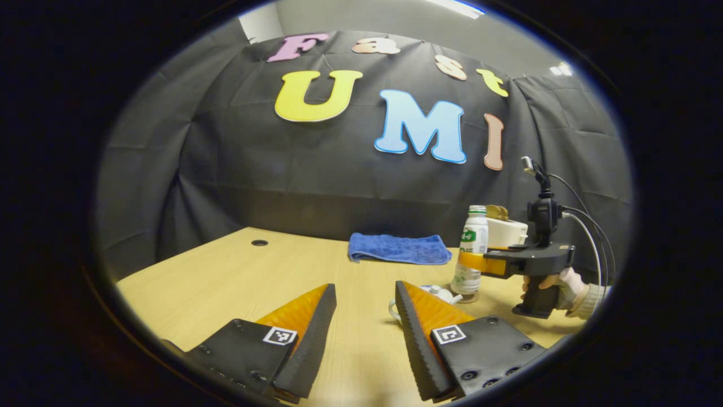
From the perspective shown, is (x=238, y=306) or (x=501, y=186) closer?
(x=238, y=306)

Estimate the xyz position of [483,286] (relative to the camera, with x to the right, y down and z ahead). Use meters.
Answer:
(0.327, 0.246, 0.353)

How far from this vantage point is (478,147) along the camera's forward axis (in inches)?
25.02

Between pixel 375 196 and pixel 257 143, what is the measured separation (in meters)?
0.520

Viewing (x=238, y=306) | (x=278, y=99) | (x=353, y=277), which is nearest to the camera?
(x=238, y=306)

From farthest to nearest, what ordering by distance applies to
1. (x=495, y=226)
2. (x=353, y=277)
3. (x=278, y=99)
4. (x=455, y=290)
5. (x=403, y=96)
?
(x=403, y=96) > (x=278, y=99) > (x=495, y=226) > (x=353, y=277) > (x=455, y=290)

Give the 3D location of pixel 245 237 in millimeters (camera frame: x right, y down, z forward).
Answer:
(-427, 128, 548)

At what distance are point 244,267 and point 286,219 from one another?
329mm

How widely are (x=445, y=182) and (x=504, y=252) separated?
1.600 ft

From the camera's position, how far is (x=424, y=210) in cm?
66.5

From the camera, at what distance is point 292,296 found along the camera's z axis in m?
0.292

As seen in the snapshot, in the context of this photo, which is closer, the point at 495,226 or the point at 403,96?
the point at 495,226

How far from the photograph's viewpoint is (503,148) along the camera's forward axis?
2.101ft

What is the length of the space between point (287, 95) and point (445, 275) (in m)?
0.939

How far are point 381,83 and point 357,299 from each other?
2.931ft

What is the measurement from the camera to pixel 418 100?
0.621m

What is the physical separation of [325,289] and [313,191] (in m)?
0.538

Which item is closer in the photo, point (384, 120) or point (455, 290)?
point (455, 290)

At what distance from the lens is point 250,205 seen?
24.82 inches

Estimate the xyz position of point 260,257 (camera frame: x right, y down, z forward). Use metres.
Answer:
(-0.287, 0.164, 0.430)

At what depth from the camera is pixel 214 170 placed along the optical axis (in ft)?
1.815

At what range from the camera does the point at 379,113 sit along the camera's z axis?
62.4 centimetres

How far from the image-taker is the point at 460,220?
677mm
